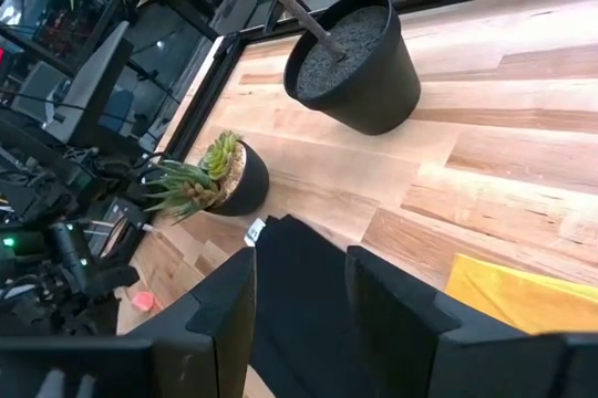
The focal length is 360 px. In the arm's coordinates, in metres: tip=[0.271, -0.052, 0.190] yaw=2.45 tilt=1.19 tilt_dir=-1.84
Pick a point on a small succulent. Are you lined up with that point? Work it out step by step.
Small succulent: at (216, 161)
Going straight down, the gripper lands at: (522, 366)
Error right in the picture ≈ -0.224 m
Error up in the picture ≈ 0.260 m
Picture right, in the arm's axes = (cos(yaw), sin(yaw)) = (cos(2.45), sin(2.45)) = (-0.770, 0.638)
Picture up, in the arm's axes = (-sin(yaw), cos(yaw)) = (-0.638, -0.770)
Move = error right * picture right + error up * picture up = -0.224 * (-0.770, 0.638) + 0.260 * (-0.638, -0.770) = (0.007, -0.343) m
Target = tip + move = (0.271, -0.052) + (0.007, -0.343) = (0.278, -0.395) m
Distance to move = sqrt(0.007^2 + (-0.343)^2) = 0.343 m
Lined up (within 0.02 m)? 0.343 >= 0.02, so no
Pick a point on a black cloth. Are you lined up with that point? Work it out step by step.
Black cloth: at (307, 364)
Going straight down, the gripper lands at: (522, 366)
Error right in the picture ≈ -0.158 m
Error up in the picture ≈ 0.023 m
Picture right, in the arm's axes = (cos(yaw), sin(yaw)) = (cos(2.45), sin(2.45)) = (-0.770, 0.638)
Picture up, in the arm's axes = (-sin(yaw), cos(yaw)) = (-0.638, -0.770)
Move = error right * picture right + error up * picture up = -0.158 * (-0.770, 0.638) + 0.023 * (-0.638, -0.770) = (0.107, -0.119) m
Target = tip + move = (0.271, -0.052) + (0.107, -0.119) = (0.378, -0.171) m
Distance to move = sqrt(0.107^2 + (-0.119)^2) = 0.160 m
Lined up (within 0.02 m)? 0.160 >= 0.02, so no
